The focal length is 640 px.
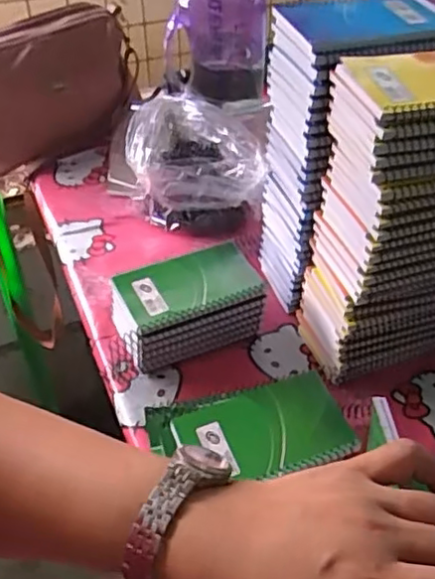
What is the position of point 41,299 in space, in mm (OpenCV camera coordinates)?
(-294, 19, 1108)

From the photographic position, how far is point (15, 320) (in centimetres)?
110.0

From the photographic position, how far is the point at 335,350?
59.4cm

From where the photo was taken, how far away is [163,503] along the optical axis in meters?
0.272

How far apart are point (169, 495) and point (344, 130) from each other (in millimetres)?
332

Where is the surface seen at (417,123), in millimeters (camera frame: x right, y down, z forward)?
(142, -117, 447)

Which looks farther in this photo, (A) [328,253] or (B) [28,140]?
(B) [28,140]

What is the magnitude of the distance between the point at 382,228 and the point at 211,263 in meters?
0.201

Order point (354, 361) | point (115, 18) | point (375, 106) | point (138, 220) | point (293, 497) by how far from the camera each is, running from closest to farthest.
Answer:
point (293, 497), point (375, 106), point (354, 361), point (138, 220), point (115, 18)

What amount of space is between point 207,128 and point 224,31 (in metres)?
0.208

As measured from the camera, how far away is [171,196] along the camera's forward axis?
0.748 meters

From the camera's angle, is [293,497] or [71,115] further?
[71,115]

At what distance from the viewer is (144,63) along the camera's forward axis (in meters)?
1.050

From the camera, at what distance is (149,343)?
1.945 ft

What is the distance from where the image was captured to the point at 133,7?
0.988 meters

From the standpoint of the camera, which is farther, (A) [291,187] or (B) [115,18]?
(B) [115,18]

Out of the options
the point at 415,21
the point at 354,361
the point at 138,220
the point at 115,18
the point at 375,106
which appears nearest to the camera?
the point at 375,106

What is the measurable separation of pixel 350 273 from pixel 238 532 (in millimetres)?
324

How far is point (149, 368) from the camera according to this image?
622mm

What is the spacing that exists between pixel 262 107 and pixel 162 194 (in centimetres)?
23.5

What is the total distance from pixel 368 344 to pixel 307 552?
0.371m

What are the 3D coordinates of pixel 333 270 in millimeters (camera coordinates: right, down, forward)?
(105, -17, 568)

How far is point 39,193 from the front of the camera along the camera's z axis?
860 millimetres
